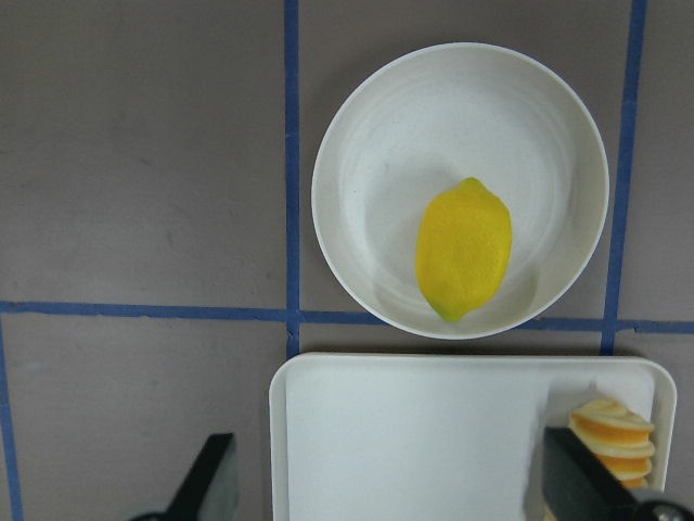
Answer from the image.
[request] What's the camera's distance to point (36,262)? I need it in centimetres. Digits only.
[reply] 38.4
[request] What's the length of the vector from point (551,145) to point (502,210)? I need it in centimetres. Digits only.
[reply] 7.2
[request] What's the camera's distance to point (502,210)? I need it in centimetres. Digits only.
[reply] 31.2
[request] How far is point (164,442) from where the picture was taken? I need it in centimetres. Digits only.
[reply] 41.0
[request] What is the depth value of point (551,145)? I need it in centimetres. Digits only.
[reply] 34.5
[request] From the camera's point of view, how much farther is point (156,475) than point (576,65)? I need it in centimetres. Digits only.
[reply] 7.7
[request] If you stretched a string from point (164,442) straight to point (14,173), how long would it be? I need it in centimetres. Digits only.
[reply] 23.7
